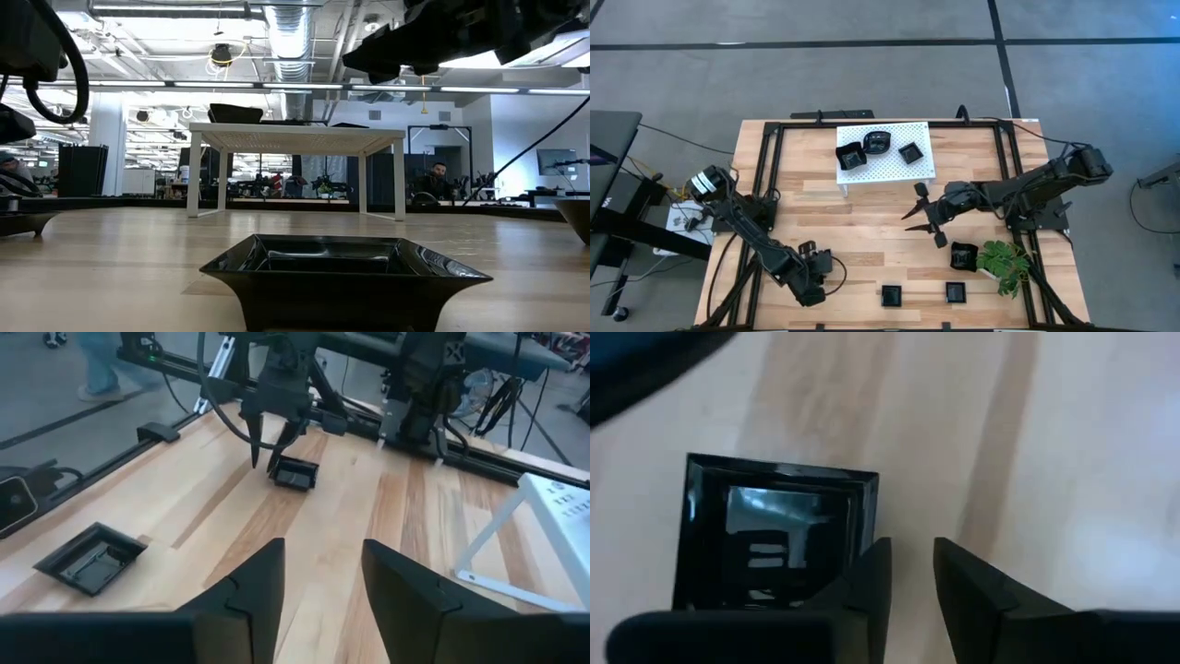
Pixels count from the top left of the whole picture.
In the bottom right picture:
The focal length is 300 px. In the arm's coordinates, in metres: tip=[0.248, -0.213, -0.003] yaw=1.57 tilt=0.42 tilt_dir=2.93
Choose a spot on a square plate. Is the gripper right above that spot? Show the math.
Square plate: at (774, 531)
Where the gripper would land: (910, 550)
Error right in the image ≈ -0.046 m
Error up in the image ≈ 0.009 m
Image right, in the arm's axes = (cos(yaw), sin(yaw)) = (cos(1.57), sin(1.57)) = (0.001, 1.000)
Image up, in the arm's axes = (-sin(yaw), cos(yaw)) = (-1.000, 0.001)
Move = error right × image right + error up × image up = -0.046 × (0.001, 1.000) + 0.009 × (-1.000, 0.001) = (-0.009, -0.046) m
Target = tip + move = (0.248, -0.213) + (-0.009, -0.046) = (0.239, -0.259) m
Length of the move = √((-0.009)² + (-0.046)²) = 0.047 m
Lined up (within 0.02 m)? 0.047 ≥ 0.02, so no
